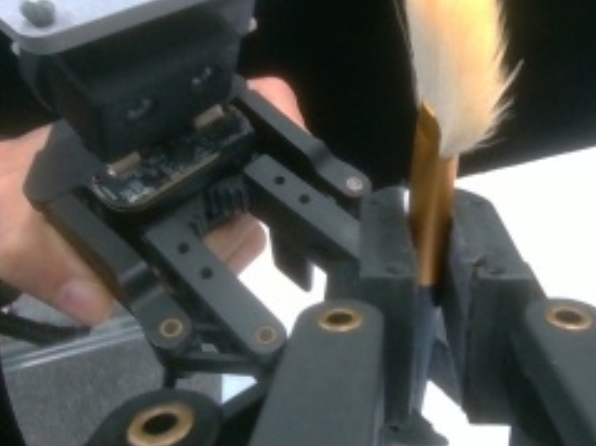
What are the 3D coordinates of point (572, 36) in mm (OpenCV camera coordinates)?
(503, -343, 922)

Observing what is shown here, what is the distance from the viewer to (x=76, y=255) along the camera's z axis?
15.4 cm

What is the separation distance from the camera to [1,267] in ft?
0.503

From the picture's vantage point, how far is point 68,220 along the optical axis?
0.146 m

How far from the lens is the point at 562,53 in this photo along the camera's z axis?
36.90 inches

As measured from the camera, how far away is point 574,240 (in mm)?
389

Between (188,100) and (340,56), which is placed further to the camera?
(340,56)

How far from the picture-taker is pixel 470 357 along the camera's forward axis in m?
0.074

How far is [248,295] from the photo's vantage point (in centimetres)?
13.5

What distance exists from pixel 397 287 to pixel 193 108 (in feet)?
0.336

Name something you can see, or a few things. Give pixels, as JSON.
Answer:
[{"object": "makeup brush", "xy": [450, 46]}]

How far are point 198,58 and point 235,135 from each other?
1.29 inches

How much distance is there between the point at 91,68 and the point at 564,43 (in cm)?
100.9

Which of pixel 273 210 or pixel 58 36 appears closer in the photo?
pixel 58 36

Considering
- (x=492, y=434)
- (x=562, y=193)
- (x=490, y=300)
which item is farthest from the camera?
(x=562, y=193)

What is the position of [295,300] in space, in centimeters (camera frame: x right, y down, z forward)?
(0.0, 5.6, 40.2)

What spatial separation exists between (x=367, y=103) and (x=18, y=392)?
1.041 meters

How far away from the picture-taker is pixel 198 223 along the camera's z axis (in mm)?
164
